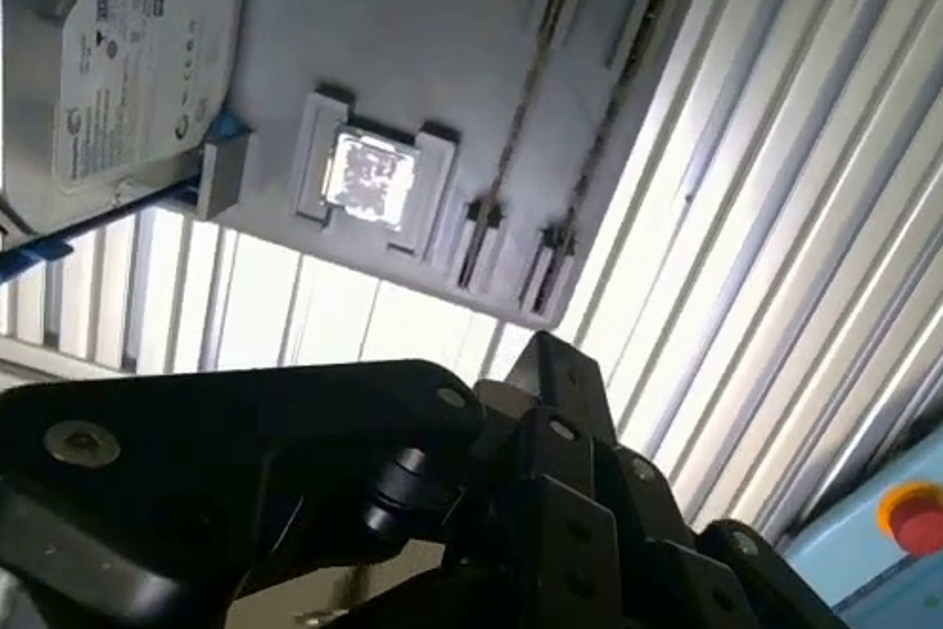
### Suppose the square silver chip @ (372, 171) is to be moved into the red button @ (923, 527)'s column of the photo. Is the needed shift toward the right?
yes

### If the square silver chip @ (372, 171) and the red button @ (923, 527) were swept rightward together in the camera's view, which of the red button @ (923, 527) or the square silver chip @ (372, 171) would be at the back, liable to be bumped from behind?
the square silver chip

